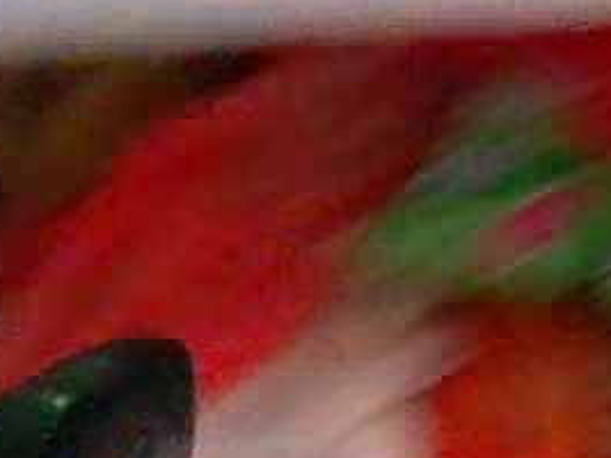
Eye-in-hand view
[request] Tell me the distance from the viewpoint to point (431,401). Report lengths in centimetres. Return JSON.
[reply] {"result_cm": 26.9}
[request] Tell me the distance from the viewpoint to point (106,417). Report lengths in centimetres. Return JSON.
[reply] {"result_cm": 7.9}
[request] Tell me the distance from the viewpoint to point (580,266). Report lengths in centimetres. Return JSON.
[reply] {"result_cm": 23.9}
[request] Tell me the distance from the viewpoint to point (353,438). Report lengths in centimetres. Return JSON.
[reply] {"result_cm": 27.2}
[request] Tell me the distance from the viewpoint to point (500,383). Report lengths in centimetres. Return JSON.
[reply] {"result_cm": 26.5}
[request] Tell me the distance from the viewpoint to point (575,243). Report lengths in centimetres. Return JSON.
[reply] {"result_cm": 23.4}
